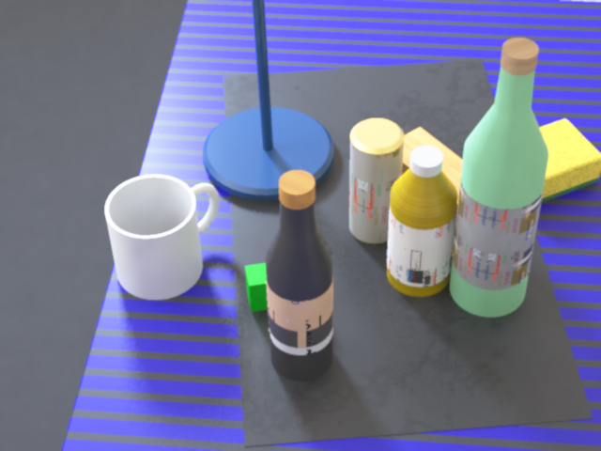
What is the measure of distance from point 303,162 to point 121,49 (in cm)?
138.1

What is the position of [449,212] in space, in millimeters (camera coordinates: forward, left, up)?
(1133, -141, 12)

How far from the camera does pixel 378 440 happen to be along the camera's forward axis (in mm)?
1087

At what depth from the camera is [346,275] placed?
1.227m

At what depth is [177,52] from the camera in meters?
1.498

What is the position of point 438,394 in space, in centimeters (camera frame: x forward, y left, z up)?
(112.0, -12.9, -15.8)

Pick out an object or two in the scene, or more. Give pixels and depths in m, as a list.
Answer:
- can (373, 177): 1.185 m

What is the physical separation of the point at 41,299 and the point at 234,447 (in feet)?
3.599

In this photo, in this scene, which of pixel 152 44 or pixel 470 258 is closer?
pixel 470 258

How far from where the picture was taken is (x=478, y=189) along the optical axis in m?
1.075

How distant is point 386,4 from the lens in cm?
156.2

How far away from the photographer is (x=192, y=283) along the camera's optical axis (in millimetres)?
1219

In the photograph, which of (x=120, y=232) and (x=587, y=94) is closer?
(x=120, y=232)

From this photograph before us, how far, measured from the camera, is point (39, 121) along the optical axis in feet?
8.017

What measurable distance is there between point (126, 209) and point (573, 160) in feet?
1.572

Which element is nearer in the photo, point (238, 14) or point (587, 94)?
point (587, 94)

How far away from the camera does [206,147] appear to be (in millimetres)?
1345

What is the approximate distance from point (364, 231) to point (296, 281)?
0.736 ft
